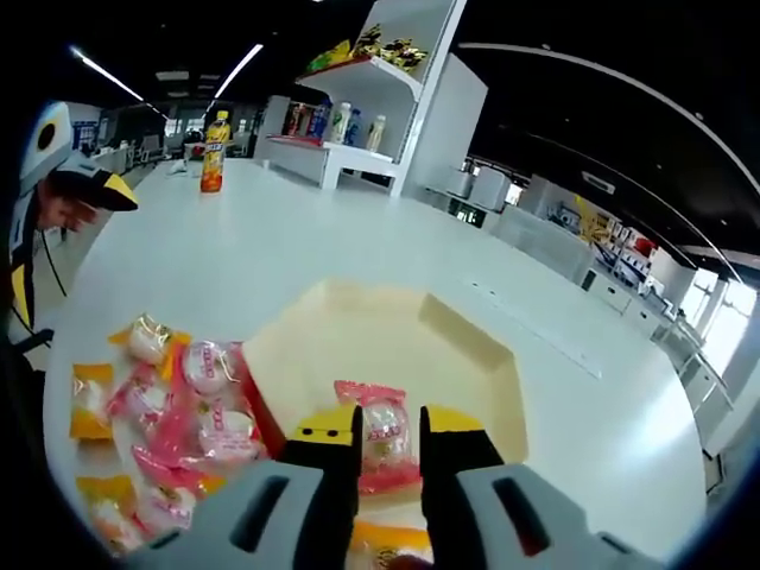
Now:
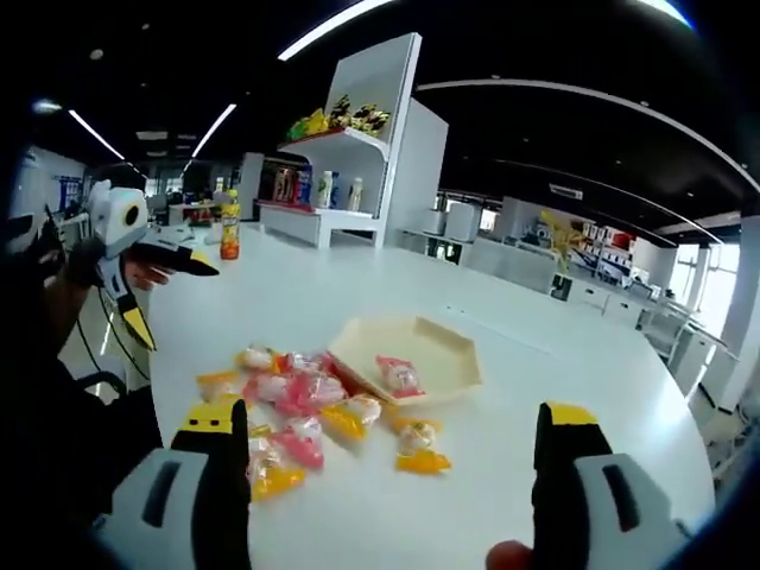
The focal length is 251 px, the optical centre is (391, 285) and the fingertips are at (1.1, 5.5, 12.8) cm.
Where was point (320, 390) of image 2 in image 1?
[206, 441]
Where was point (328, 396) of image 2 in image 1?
[219, 455]
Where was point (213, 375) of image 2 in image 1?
[86, 366]
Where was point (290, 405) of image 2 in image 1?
[152, 458]
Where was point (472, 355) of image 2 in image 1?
[510, 377]
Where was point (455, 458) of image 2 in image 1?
out of view
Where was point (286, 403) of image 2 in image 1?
[147, 452]
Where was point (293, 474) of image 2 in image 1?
out of view
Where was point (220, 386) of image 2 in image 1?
[80, 390]
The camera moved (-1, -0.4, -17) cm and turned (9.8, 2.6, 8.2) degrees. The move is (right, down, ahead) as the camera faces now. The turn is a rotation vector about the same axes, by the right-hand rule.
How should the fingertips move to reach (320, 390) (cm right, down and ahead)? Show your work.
Match in image 1: (206, 441)
Lens distortion: too large to triangulate
Depth by eye ≈ 23.0 cm
Right of the camera ≈ -7.2 cm
Down from the camera ≈ 10.6 cm
From the fingertips = (right, down, depth) − fingertips = (-7.2, 10.6, 23.0) − (1.1, 5.5, 12.8) = (-8.3, 5.1, 10.2) cm
If I closed now, would that point be between the fingertips? no
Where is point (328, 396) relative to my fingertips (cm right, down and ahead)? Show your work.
Match in image 1: (219, 455)
Lens distortion: too large to triangulate
Depth by eye ≈ 22.9 cm
Right of the camera ≈ -6.3 cm
Down from the camera ≈ 11.1 cm
From the fingertips = (right, down, depth) − fingertips = (-6.3, 11.1, 22.9) − (1.1, 5.5, 12.8) = (-7.4, 5.6, 10.1) cm
If I closed now, would that point be between the fingertips? no
